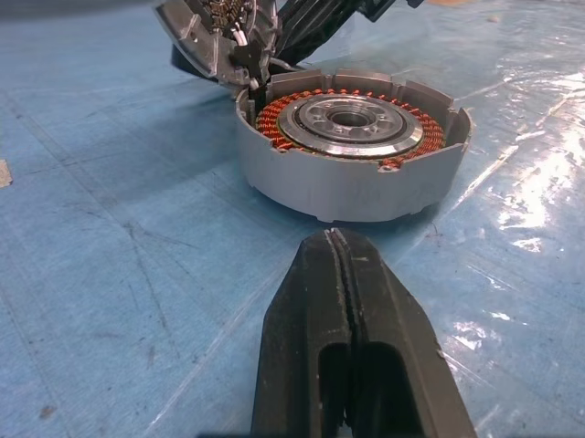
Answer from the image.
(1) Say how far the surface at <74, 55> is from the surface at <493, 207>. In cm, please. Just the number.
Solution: 31.9
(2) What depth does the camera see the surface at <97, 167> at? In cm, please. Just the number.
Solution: 16.4
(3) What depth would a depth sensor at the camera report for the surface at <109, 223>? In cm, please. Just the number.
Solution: 13.5
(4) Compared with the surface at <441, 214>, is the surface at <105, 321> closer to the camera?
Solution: Yes
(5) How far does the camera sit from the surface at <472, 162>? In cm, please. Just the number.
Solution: 18.3
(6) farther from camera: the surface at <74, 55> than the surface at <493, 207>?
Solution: Yes
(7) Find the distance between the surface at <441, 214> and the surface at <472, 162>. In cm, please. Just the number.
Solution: 5.3
